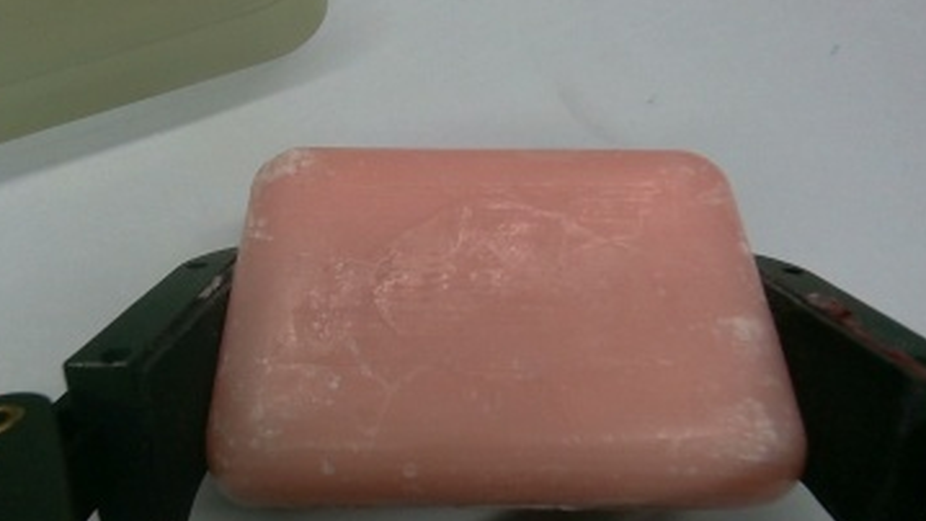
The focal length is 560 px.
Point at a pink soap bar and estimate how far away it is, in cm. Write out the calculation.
Location: (501, 341)
Opposite edges: (229, 326), (773, 330)
Size in the image = sqrt((773 - 229)**2 + (330 - 326)**2) = 544 px
Real size ~ 6.9 cm
Distance from the camera = focal length * real size / size in the image = 560 * 6.9 / 544 = 7.1 cm
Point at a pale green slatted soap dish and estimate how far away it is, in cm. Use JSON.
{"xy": [47, 29], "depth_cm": 11.0}
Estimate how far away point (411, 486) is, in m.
0.06
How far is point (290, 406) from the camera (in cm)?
6.5
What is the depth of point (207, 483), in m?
0.08
